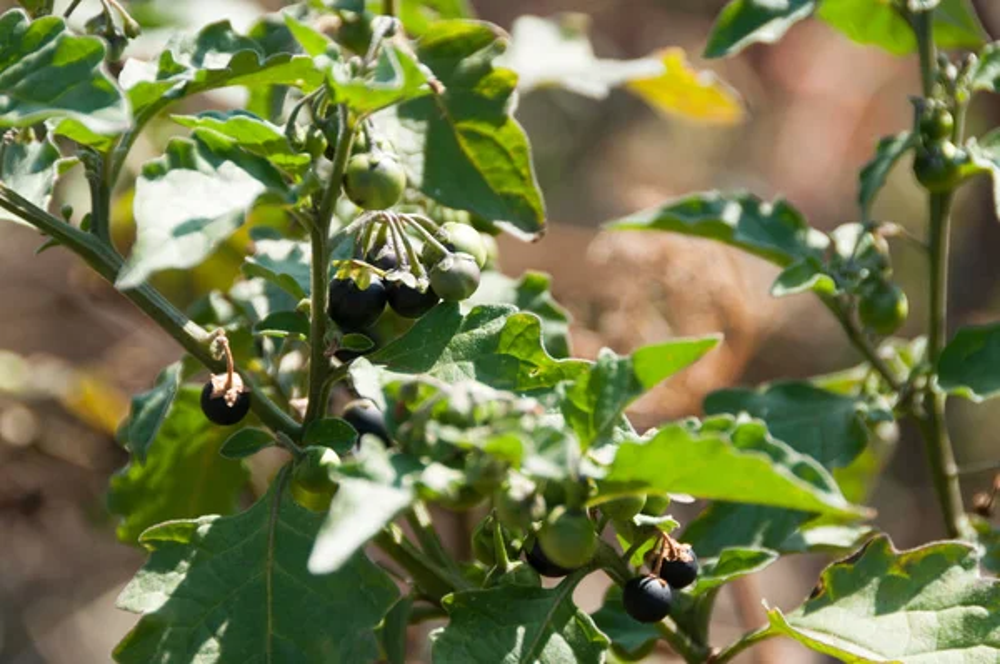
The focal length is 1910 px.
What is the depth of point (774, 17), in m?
0.332
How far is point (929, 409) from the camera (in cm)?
33.5
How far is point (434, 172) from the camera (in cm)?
30.3
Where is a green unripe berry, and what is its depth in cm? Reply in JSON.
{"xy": [457, 244], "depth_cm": 27.5}
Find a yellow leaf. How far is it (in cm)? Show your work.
Pixel: (689, 92)
Edges: (630, 80), (744, 112)
Size in pixels = √((744 - 630)² + (112 - 80)²) = 118 px
Physical size ≈ 2.5 cm
Distance from the camera = focal length · physical size / size in pixels = 1910 · 2.5 / 118 = 40.5 cm
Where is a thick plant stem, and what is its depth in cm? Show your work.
Pixel: (940, 312)
Edges: (925, 12), (950, 533)
Size in pixels = √((950 - 925)² + (533 - 12)²) = 522 px
Physical size ≈ 9.1 cm
Distance from the camera = focal length · physical size / size in pixels = 1910 · 9.1 / 522 = 33.3 cm
